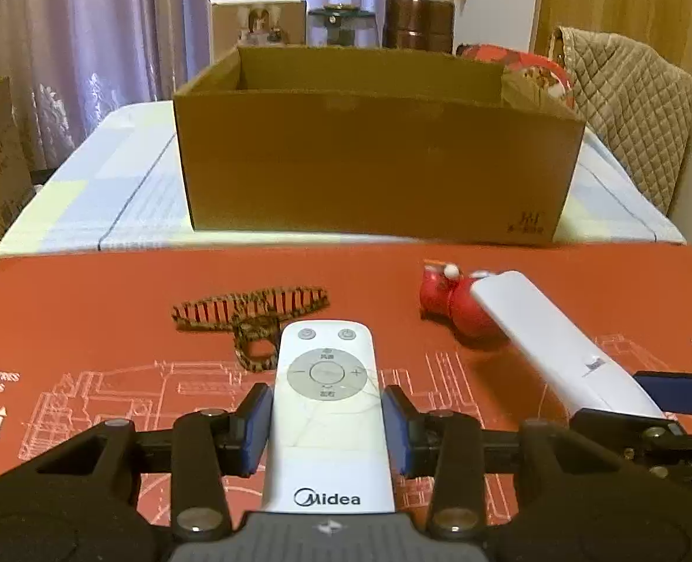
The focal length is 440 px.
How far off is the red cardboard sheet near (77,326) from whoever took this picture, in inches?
10.9in

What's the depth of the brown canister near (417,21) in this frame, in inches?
21.7in

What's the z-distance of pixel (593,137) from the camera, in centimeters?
61.6cm

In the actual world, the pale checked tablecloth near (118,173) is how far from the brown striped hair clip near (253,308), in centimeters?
30.9cm

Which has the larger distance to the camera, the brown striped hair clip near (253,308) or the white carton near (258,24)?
the white carton

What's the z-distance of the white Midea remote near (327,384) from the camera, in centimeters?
14.4cm

